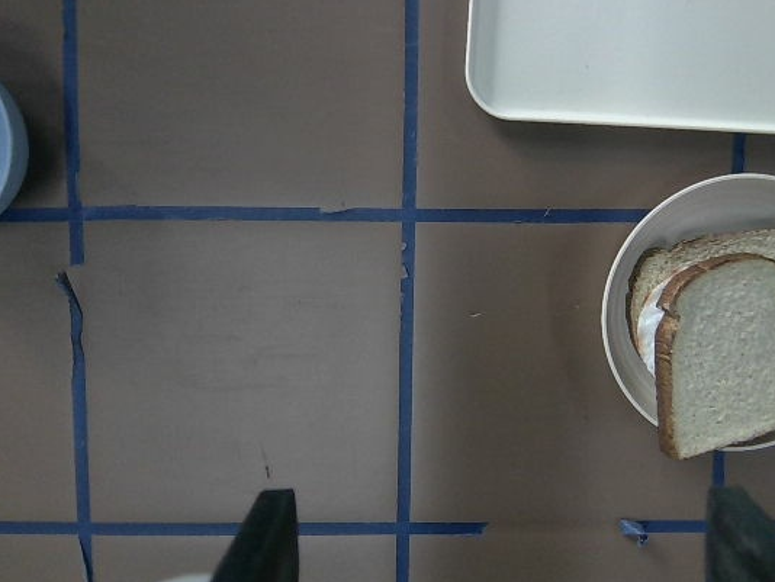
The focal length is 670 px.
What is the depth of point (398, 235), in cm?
47.0
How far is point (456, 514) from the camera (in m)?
0.499
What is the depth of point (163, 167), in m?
0.456
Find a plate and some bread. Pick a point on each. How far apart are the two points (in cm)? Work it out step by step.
Plate: pixel (748, 201), depth ≈ 47.1 cm
Bread: pixel (727, 328), depth ≈ 45.7 cm
Difference across the image ≈ 9.0 cm
Depth difference = 47.1 - 45.7 = 1.4 cm
Total distance = sqrt(difference across the image^2 + depth difference^2) = sqrt(9.0^2 + 1.4^2) = 9.1 cm
